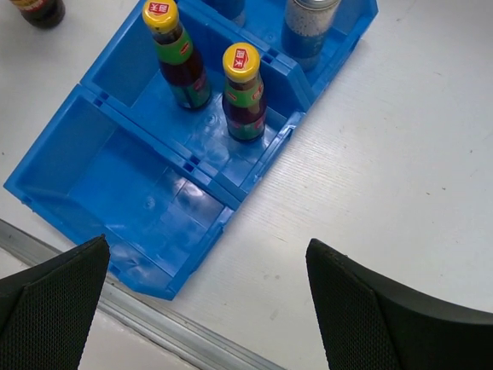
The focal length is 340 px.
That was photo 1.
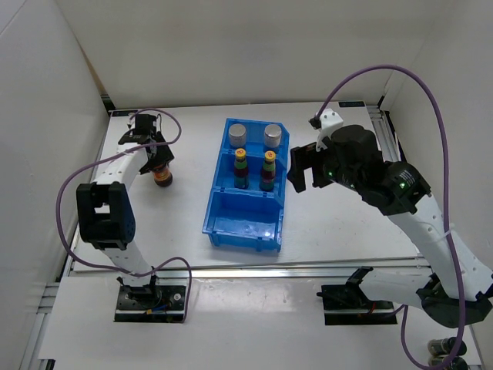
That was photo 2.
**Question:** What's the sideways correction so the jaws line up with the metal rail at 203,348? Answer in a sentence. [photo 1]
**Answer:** Taken left-right from the claw, the metal rail at 203,348 is located 1.8 centimeters left.

